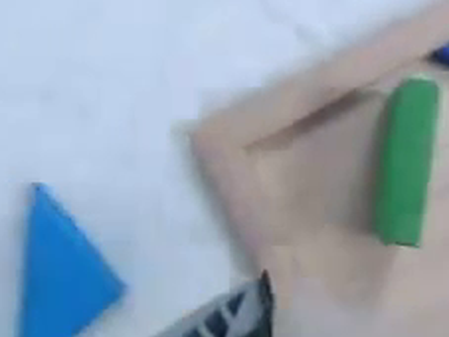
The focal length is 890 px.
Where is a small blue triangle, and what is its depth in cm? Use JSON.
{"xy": [72, 284], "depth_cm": 21.6}
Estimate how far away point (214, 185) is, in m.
0.226
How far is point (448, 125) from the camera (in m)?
0.228
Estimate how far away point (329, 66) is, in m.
0.222
